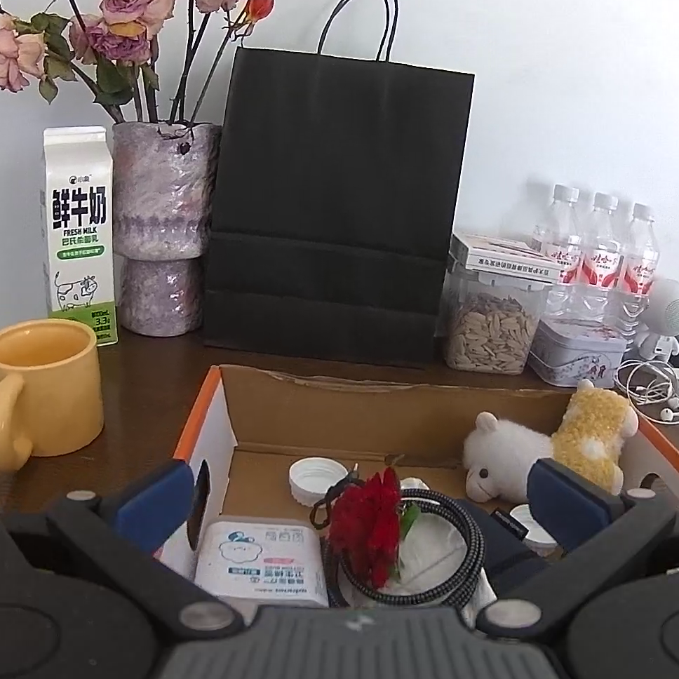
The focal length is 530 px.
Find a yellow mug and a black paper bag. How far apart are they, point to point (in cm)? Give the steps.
Yellow mug: at (43, 389), depth ≈ 31.3 cm
Black paper bag: at (337, 203), depth ≈ 52.8 cm
Offset in the image plane ≈ 26.1 cm
Depth offset = 52.8 - 31.3 = 21.5 cm
Straight-line distance = √(offset in the image plane² + depth offset²) = √(26.1² + 21.5²) = 33.8 cm
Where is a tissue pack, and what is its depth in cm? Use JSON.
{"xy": [260, 561], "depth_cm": 23.1}
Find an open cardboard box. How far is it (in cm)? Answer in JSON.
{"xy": [386, 407], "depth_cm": 38.5}
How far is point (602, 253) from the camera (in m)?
0.628
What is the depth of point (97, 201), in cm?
46.7
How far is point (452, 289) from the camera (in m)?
0.584
